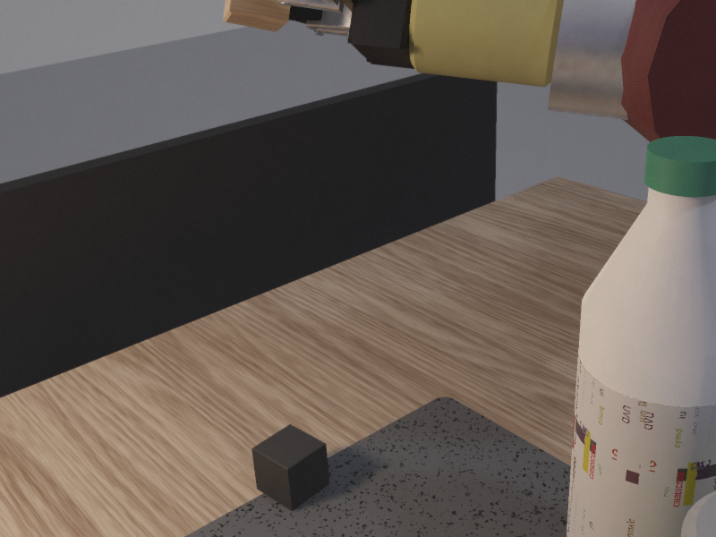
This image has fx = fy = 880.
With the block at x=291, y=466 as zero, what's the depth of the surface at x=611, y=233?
roughly 31.9 cm
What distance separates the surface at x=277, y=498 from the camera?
roughly 48.5 cm
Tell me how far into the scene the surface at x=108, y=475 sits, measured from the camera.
roughly 51.7 cm
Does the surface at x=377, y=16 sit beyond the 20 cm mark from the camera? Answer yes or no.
yes
